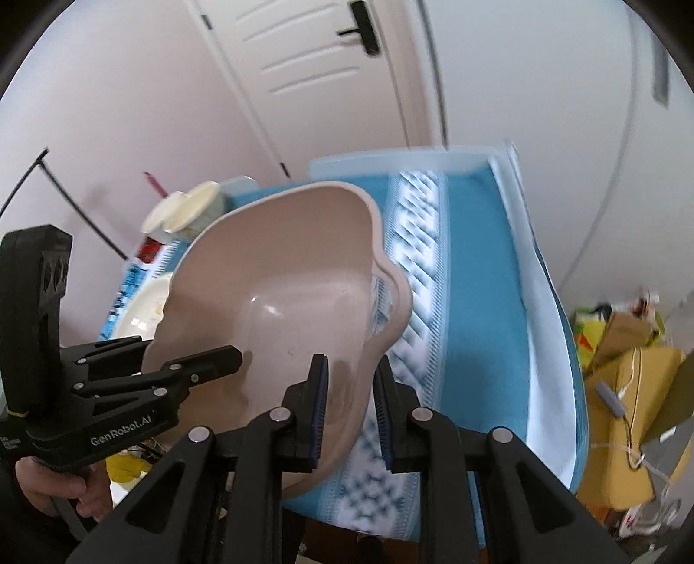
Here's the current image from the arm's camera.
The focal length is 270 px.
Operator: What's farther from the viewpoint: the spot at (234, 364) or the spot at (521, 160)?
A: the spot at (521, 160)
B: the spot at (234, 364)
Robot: A
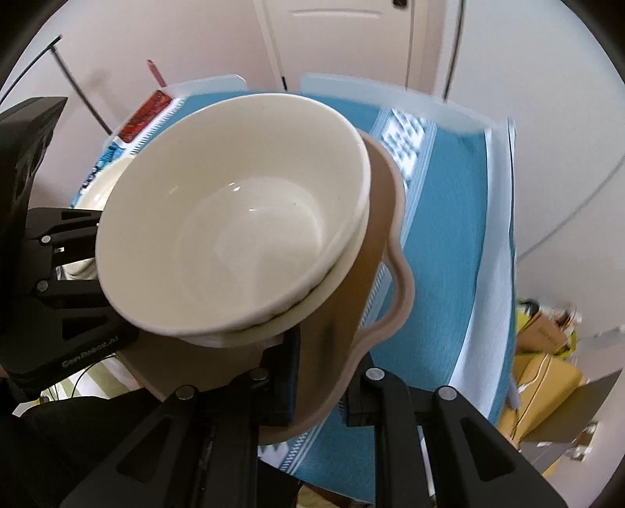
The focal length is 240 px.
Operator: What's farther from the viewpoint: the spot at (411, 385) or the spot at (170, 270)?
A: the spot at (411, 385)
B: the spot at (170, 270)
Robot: A
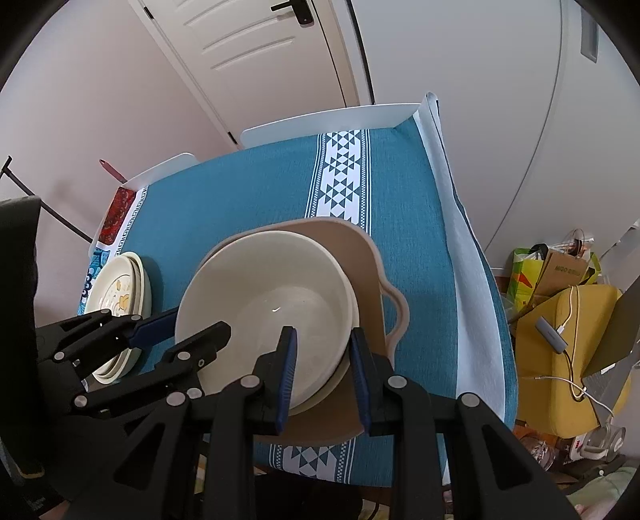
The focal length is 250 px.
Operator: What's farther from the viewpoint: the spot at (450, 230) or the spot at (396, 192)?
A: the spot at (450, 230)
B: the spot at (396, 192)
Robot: B
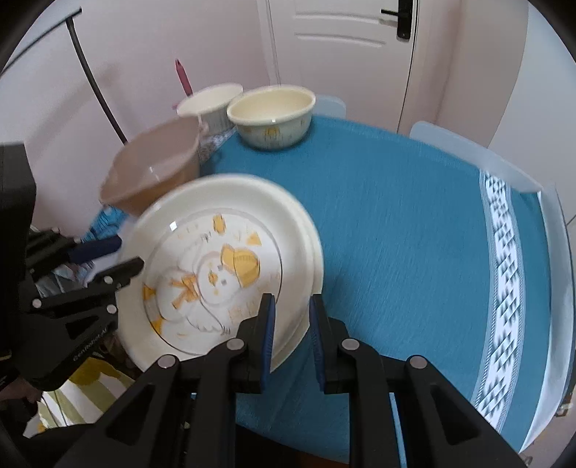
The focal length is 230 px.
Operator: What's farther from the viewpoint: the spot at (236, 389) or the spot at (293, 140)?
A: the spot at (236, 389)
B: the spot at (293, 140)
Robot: B
